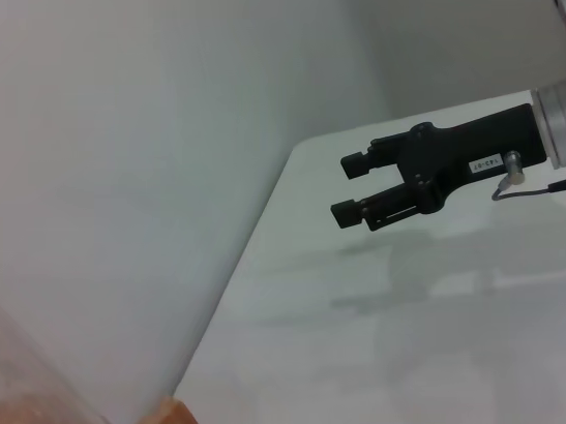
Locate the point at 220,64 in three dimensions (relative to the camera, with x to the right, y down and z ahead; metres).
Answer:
(-0.064, -0.152, 0.650)

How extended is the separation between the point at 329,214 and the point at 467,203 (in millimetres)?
139

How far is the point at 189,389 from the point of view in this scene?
1.726 feet

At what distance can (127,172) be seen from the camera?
0.51 m

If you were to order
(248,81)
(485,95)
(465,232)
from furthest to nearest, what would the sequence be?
1. (485,95)
2. (248,81)
3. (465,232)

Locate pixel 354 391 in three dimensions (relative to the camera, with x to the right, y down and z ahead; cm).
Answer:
(5.2, 13.0, 46.0)

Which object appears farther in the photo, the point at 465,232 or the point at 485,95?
the point at 485,95

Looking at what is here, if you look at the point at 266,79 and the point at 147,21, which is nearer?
the point at 147,21

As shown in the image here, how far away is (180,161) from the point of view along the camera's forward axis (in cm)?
57.5

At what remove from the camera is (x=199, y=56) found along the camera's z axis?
617 mm

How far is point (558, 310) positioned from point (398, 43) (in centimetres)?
69.8

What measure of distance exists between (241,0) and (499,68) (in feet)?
1.78

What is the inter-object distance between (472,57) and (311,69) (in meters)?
0.35

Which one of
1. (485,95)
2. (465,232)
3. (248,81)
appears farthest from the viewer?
(485,95)

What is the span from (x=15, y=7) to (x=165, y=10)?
0.557ft

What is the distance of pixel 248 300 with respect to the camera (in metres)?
0.59

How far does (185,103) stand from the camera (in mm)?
591

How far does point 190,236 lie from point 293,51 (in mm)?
334

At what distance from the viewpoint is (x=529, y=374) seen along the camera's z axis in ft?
1.36

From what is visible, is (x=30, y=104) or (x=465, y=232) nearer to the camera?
(x=30, y=104)

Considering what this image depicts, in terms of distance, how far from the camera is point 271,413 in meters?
0.47

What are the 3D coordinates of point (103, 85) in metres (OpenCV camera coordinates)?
(-0.140, -0.100, 0.497)

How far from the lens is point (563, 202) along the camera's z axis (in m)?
0.53
